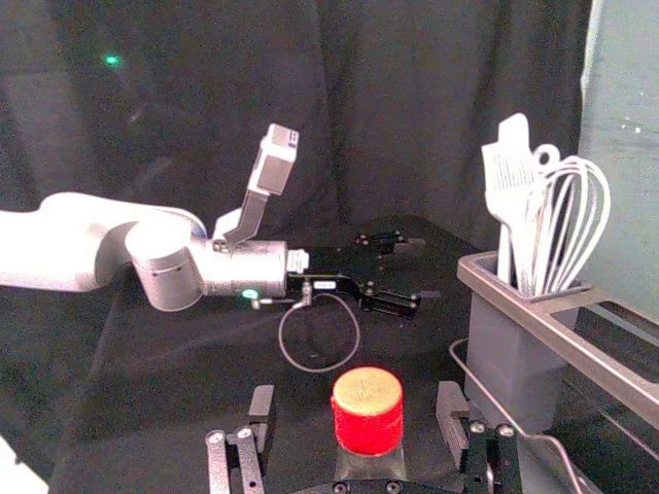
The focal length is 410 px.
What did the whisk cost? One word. Unknown
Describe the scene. A white robot arm with a black gripper extends from the left in front of dark curtains. A red-topped object sits between another gripper's fingers at the bottom. On the right, a gray holder contains a whisk and other white utensils.
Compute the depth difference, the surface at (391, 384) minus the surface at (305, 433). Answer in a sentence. My estimate is -7.5 in.
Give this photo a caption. A white robot arm reaches across a black-draped workspace with kitchen utensils standing in a gray holder.
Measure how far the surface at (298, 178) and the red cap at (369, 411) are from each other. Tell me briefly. Somewhere around 26.6 in.
